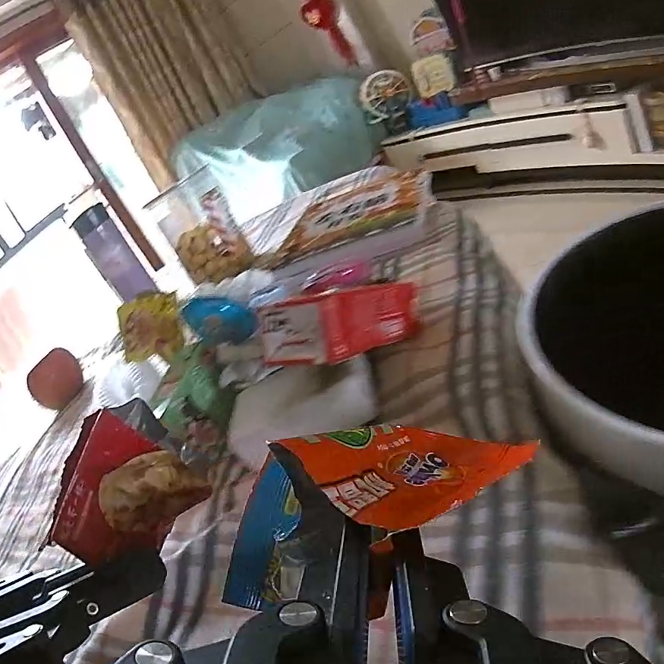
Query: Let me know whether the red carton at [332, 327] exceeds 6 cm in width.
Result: No.
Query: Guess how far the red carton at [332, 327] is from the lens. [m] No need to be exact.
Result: 0.21 m.
